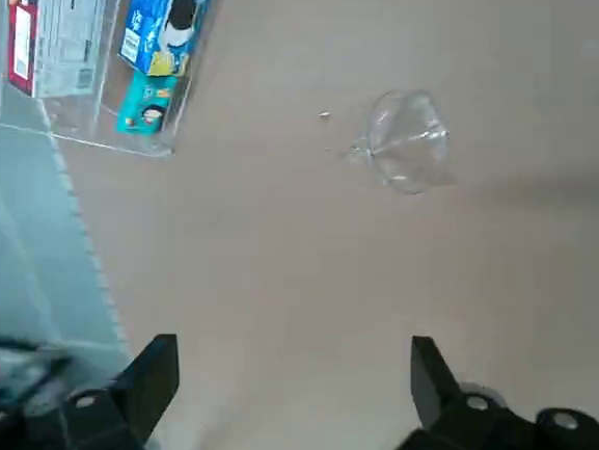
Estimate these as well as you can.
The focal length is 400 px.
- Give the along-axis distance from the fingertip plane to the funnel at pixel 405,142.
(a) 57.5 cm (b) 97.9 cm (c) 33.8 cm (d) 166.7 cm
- (c) 33.8 cm
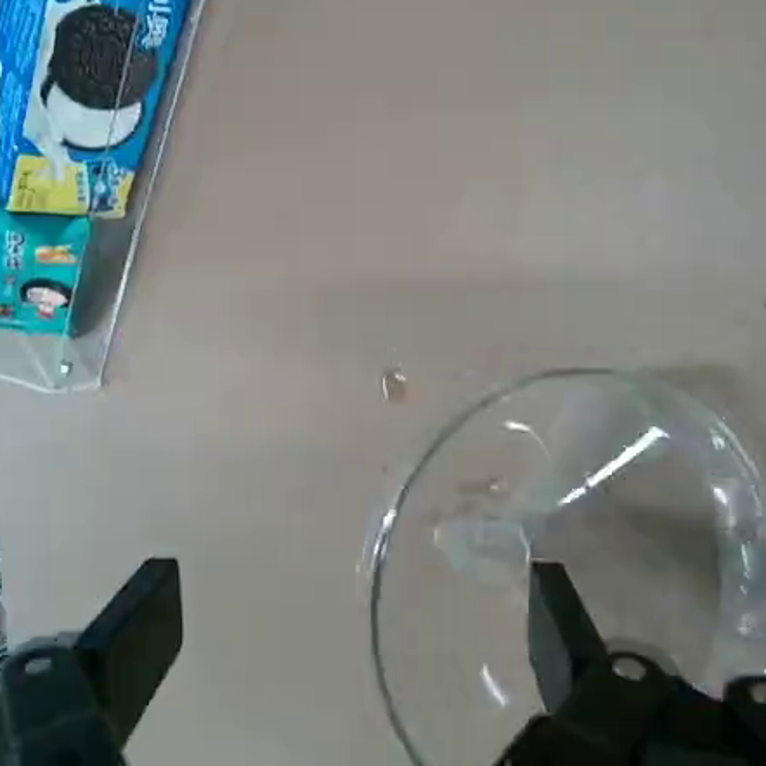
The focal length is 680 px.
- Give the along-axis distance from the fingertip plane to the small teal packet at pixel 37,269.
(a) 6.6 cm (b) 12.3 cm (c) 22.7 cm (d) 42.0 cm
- (c) 22.7 cm
